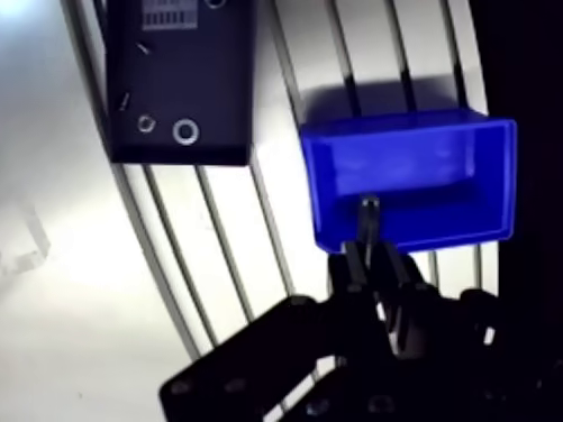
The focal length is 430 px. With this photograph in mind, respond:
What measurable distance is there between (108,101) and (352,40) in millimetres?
216

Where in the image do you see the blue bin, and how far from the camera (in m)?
(408,180), 0.388 m

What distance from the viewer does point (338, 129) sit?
0.329 m

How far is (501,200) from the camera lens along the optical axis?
32.8 cm

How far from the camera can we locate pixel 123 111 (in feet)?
1.198

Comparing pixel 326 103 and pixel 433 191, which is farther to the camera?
pixel 433 191

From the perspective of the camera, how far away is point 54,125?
36.8cm

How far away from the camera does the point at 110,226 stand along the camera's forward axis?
407mm

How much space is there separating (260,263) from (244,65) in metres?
0.192

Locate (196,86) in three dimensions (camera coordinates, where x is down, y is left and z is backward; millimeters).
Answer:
(-108, 74, -359)

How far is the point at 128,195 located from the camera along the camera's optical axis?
15.84 inches

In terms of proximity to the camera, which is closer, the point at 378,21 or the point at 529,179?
the point at 378,21

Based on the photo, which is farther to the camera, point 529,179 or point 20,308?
point 529,179

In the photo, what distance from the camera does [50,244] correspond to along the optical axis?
1.364 ft

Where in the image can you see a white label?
[169, 16]

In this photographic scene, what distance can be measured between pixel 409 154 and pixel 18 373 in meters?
0.573

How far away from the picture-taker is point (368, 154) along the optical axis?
38.1cm

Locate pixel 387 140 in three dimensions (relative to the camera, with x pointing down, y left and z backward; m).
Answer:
(-0.063, -0.094, -0.375)

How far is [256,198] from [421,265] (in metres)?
0.181
